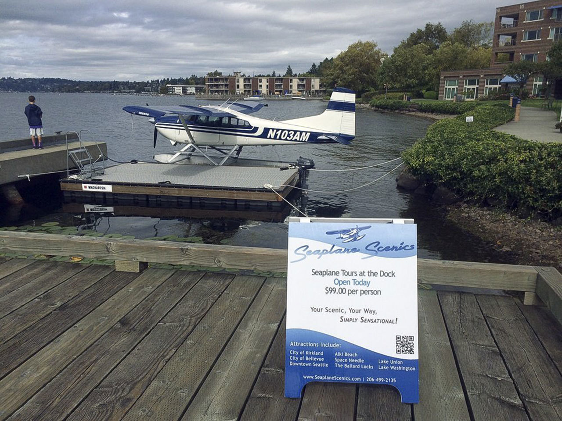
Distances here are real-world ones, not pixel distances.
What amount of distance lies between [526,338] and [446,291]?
0.89 m

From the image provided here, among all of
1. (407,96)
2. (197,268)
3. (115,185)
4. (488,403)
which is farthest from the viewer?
(407,96)

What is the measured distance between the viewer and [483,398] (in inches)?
103

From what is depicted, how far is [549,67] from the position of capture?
136 feet

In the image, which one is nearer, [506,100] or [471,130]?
[471,130]

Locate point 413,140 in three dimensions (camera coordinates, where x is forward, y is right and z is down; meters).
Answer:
(33.69, 10.09, -5.35)

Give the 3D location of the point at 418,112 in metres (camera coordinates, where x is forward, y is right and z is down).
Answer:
(60.59, 18.81, -13.35)

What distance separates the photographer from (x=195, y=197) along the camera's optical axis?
525 inches

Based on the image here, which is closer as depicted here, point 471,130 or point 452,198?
point 452,198

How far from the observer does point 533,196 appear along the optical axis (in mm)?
10461

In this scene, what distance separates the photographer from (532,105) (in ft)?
150

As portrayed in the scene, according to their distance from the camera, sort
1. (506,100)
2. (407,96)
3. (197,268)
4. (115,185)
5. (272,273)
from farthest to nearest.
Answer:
(407,96), (506,100), (115,185), (272,273), (197,268)

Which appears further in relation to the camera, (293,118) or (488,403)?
(293,118)

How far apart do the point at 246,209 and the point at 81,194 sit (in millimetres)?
5453

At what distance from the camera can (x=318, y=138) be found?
17281mm

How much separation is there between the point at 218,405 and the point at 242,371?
359 mm

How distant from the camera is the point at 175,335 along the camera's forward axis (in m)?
3.31

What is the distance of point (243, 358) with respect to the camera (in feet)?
9.92

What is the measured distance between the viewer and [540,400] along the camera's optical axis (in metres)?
2.60

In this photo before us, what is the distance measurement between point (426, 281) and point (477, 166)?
938 cm

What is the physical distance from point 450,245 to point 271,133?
8.63m

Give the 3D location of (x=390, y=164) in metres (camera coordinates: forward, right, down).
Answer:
(23.06, 5.67, -2.39)

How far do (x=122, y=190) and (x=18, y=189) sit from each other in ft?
13.7
